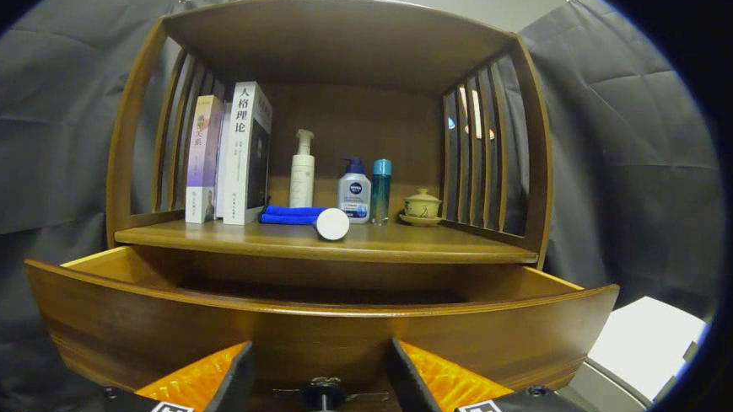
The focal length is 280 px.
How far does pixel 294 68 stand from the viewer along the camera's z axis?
495 millimetres

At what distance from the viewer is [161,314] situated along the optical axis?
0.113 meters

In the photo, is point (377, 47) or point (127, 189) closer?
point (127, 189)

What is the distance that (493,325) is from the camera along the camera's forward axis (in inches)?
5.71

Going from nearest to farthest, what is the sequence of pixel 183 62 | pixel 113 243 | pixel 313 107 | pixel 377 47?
pixel 113 243
pixel 183 62
pixel 377 47
pixel 313 107

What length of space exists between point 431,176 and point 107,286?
628 millimetres

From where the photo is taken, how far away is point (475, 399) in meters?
0.074

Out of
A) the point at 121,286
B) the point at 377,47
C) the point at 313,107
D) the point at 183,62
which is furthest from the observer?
the point at 313,107

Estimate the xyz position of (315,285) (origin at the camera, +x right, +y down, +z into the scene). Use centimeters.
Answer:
(-7.6, 13.7, 39.5)

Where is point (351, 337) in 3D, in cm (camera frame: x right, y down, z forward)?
(-0.6, 7.9, 13.0)

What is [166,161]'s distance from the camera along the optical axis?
355 mm

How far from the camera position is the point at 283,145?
0.576 meters

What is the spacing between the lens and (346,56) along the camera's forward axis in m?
0.449

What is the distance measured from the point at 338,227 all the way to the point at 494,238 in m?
0.252

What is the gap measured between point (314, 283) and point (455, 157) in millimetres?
436

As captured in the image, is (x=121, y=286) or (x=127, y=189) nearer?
(x=121, y=286)

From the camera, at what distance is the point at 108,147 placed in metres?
0.541

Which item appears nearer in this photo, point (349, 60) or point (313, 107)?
point (349, 60)

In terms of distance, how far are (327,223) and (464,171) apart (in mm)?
353

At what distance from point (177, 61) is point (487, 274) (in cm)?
60.9

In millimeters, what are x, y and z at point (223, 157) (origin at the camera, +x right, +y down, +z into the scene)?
(-213, -92, 378)

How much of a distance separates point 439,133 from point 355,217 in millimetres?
339

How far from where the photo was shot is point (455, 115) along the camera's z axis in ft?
1.943
